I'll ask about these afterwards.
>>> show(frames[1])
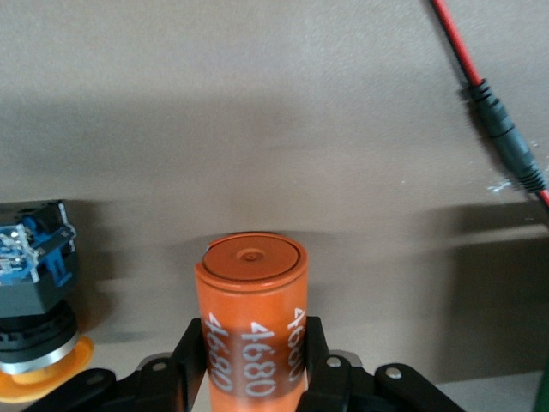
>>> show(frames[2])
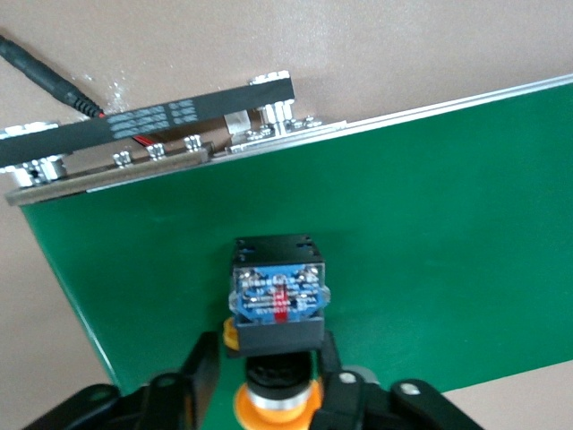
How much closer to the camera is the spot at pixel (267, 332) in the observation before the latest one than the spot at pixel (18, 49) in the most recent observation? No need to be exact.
2 inches
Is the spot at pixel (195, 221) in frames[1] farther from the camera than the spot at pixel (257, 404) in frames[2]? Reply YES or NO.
YES
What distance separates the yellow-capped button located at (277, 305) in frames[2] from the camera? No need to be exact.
5 inches
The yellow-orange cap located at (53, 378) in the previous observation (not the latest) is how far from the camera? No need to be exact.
6 inches
